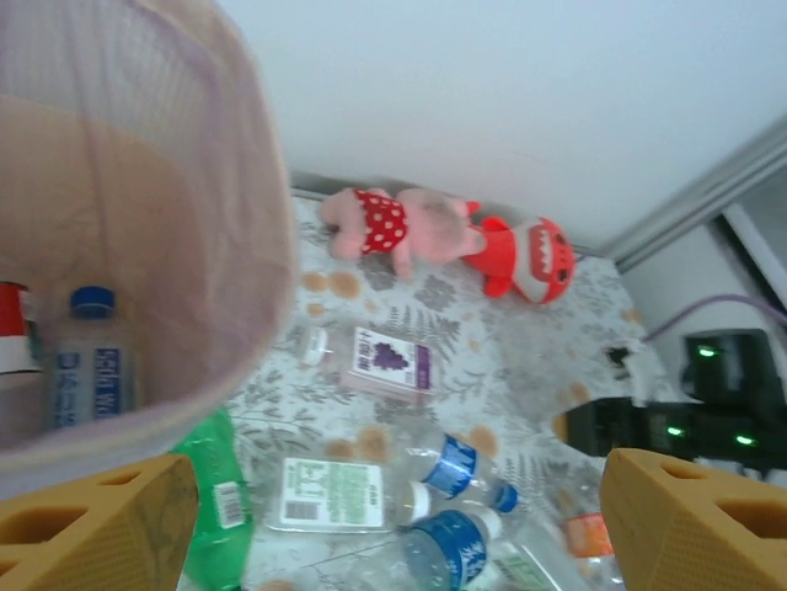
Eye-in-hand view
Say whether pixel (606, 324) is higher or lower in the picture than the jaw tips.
higher
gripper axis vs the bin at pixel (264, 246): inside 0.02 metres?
nope
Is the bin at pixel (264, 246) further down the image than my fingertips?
nope
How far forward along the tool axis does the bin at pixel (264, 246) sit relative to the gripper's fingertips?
~125 millimetres
